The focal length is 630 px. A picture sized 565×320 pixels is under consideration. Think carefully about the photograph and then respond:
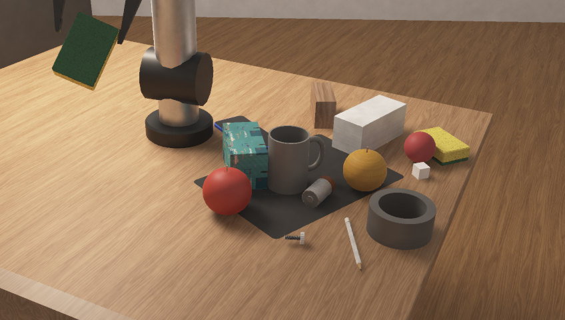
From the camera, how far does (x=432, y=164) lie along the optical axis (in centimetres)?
122.0

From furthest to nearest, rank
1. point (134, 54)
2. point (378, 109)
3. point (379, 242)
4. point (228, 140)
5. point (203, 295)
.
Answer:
point (134, 54) → point (378, 109) → point (228, 140) → point (379, 242) → point (203, 295)

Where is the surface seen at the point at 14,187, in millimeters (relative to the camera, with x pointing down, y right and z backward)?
(48, -462, -1090)

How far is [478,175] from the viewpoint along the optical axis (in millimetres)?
2583

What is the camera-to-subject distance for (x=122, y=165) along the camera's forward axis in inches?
46.17

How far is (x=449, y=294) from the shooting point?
192.3 cm

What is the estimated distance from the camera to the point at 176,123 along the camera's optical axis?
124.1cm

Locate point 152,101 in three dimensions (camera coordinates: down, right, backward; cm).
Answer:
(-13.4, -29.6, -143.6)

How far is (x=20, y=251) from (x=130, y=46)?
942 millimetres

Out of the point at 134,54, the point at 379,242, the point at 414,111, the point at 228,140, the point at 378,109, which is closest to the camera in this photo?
the point at 379,242

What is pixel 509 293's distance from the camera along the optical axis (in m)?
1.939

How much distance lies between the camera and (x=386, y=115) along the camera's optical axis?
49.14 inches

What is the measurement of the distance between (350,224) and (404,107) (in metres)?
0.375

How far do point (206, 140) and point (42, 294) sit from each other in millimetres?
758

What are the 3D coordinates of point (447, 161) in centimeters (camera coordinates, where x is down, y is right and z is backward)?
(0.2, 31.6, -121.3)

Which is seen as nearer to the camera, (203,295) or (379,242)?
(203,295)

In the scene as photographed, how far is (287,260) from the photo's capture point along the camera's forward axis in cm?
94.0

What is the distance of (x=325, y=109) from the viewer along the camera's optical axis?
131.9 cm

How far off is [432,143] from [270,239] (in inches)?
15.67

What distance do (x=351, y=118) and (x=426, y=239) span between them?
0.331 m

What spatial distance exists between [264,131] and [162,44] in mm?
274

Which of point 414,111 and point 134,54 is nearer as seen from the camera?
point 414,111
